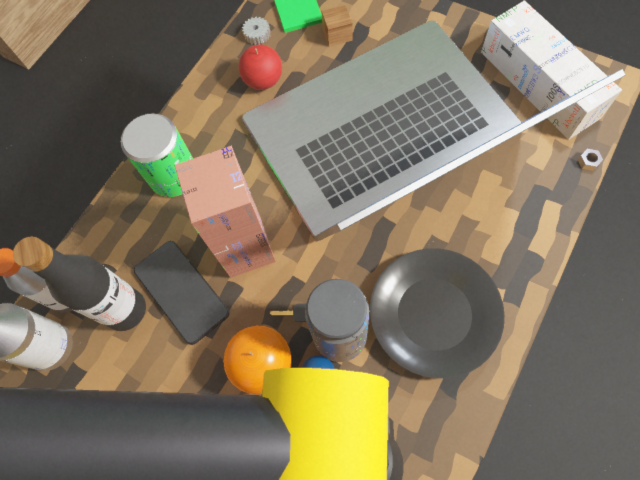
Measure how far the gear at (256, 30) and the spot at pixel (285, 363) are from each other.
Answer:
About 54.3 cm apart.
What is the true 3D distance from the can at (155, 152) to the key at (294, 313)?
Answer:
Just about 27.5 cm.
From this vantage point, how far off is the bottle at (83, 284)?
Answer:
58.0 cm from the camera.
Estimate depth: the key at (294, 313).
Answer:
That's 71.1 cm.
